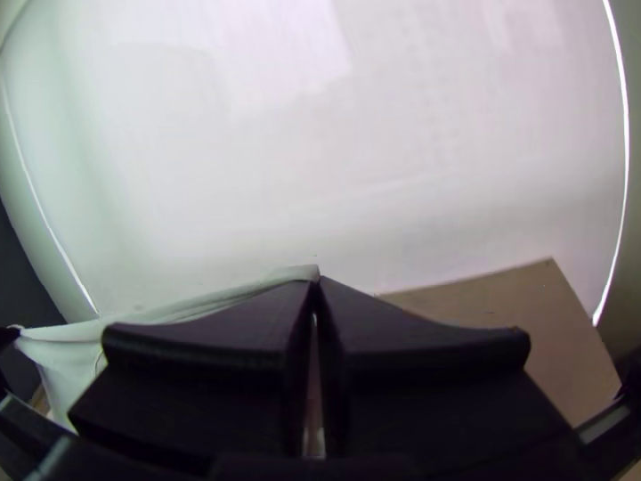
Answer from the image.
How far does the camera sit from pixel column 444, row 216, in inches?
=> Around 22.6 inches.
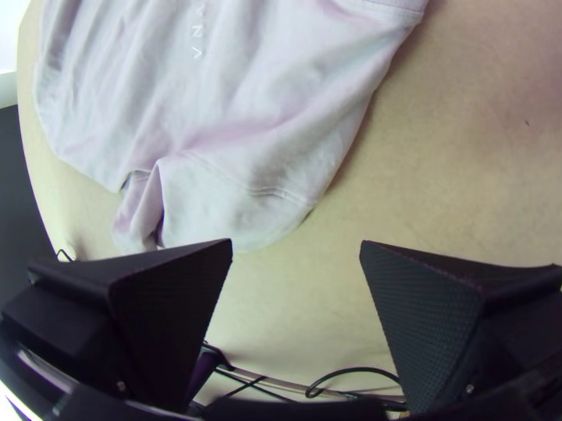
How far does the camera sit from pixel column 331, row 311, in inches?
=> Around 8.3 inches.
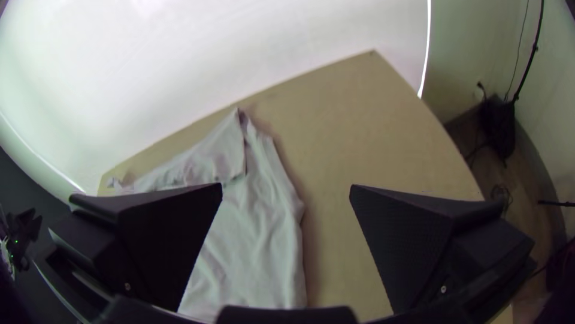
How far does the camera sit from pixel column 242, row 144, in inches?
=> Around 18.1 inches.
